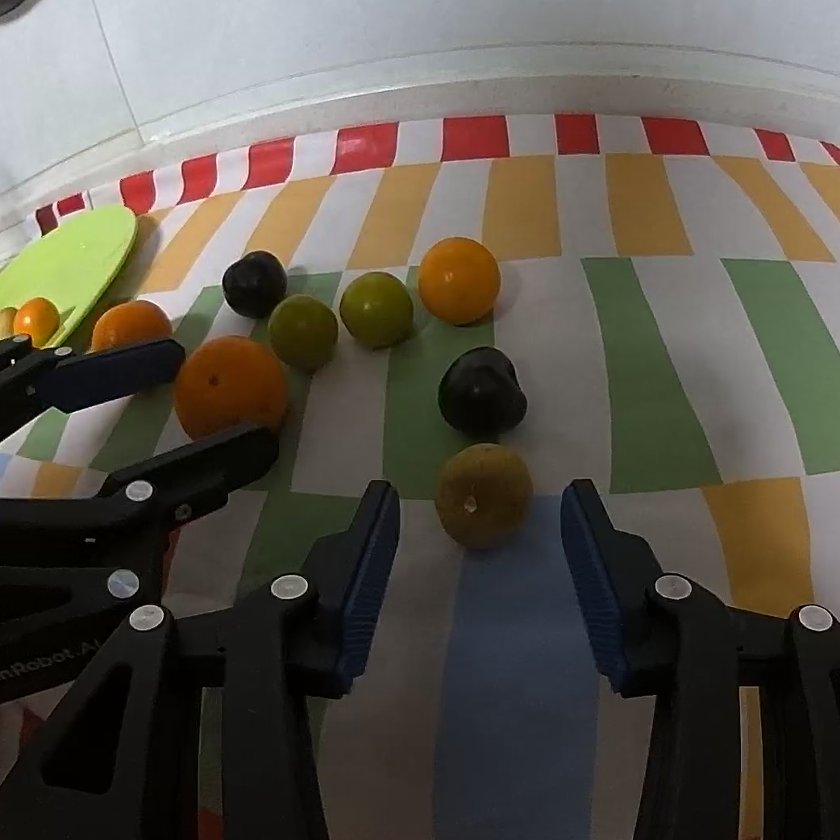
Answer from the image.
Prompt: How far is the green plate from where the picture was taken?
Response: 27.5 centimeters

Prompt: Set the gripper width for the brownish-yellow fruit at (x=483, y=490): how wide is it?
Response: 2.4 centimeters

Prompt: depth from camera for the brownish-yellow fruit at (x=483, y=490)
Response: 12.4 centimeters

